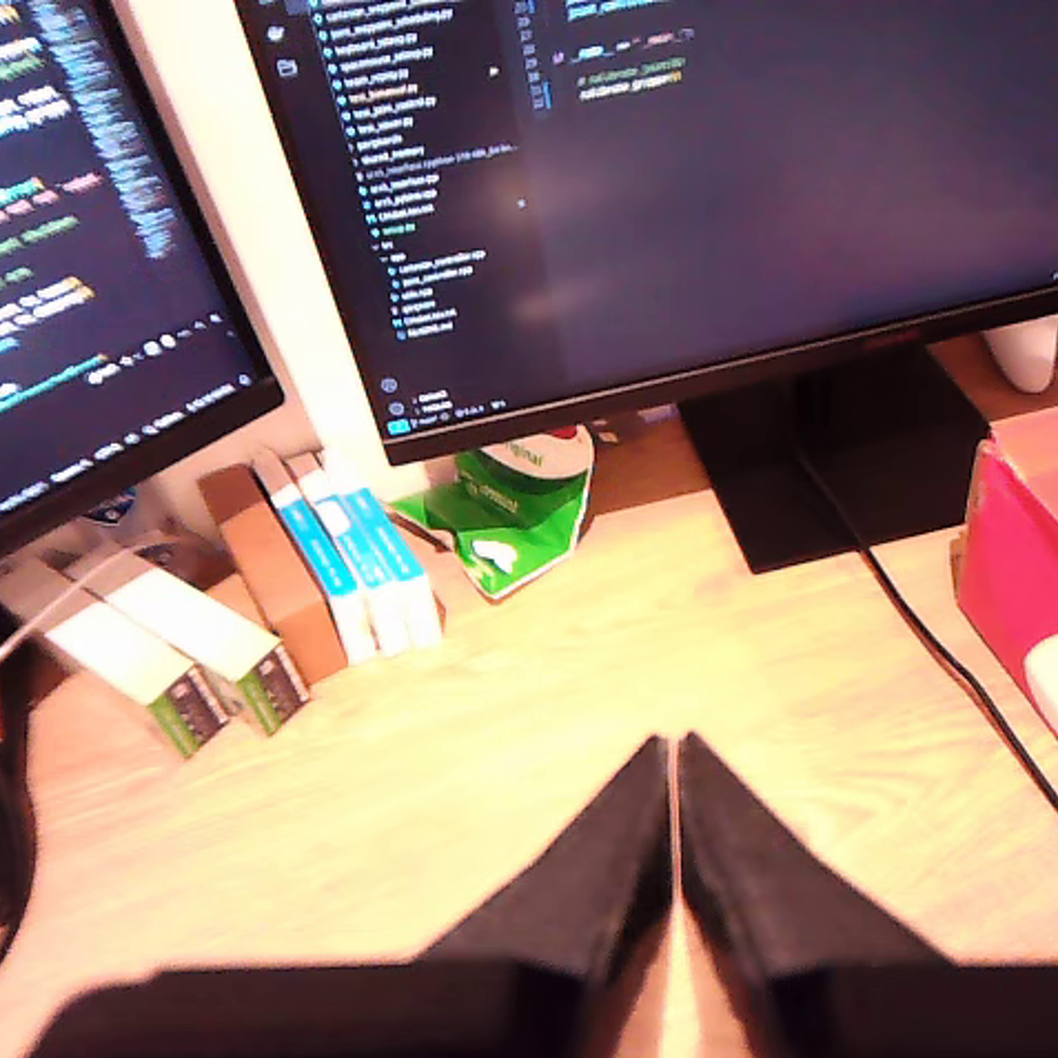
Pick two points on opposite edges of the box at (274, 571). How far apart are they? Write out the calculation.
True size: about 2.9 cm
Edges: (249, 586), (297, 559)
Size in pixels = sqrt((297 - 249)^2 + (586 - 559)^2) = 55 px
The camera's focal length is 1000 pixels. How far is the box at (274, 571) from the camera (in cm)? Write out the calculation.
Distance from the camera = focal length * true size / size in pixels = 1000 * 2.9 / 55 = 52.7 cm
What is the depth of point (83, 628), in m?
0.54
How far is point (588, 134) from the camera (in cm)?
44.6
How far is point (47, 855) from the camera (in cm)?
49.7
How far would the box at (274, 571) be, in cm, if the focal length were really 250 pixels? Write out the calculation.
Distance from the camera = focal length * true size / size in pixels = 250 * 2.9 / 55 = 13.2 cm
